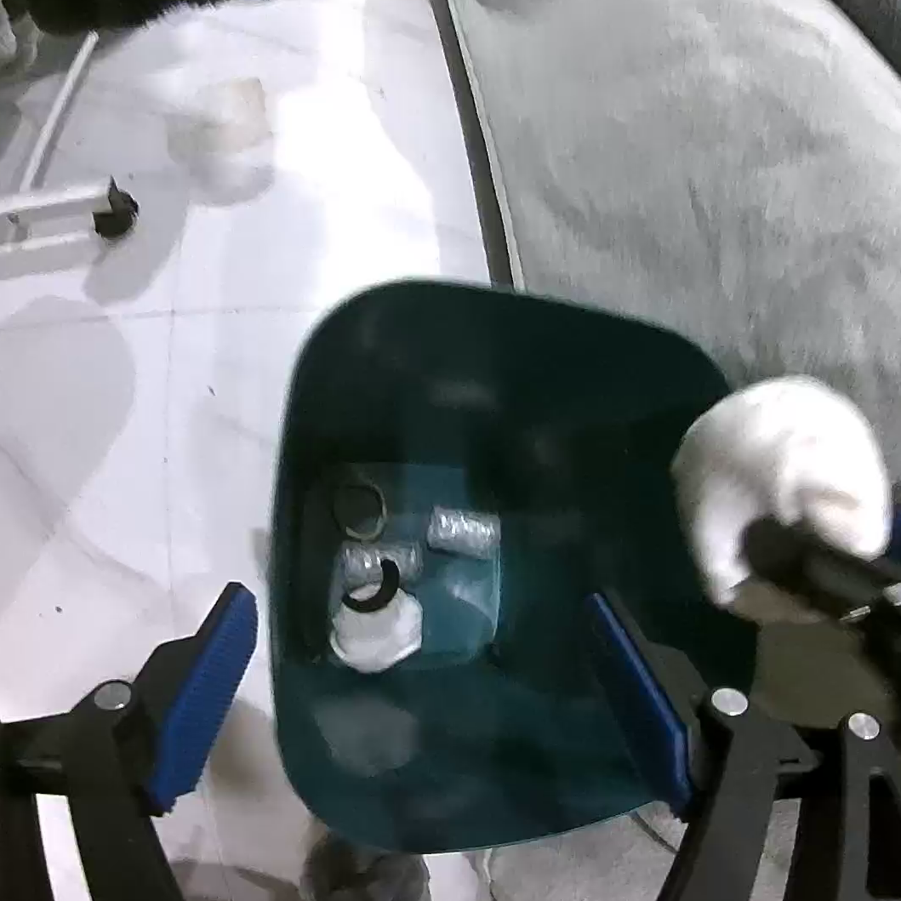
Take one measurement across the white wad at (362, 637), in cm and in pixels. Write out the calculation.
Actual size ≈ 7.8 cm
Opposite edges: (330, 645), (421, 623)
Size in the image = √((421 - 330)² + (645 - 623)²) = 94 px
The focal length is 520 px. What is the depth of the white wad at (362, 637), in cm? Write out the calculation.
Depth = focal length · actual size / size in the image = 520 · 7.8 / 94 = 43.1 cm
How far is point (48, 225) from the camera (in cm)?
42.6
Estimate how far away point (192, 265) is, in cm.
46.5
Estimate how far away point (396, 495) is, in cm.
46.1
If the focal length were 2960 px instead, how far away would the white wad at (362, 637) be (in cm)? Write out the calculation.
Depth = focal length · actual size / size in the image = 2960 · 7.8 / 94 = 245.6 cm
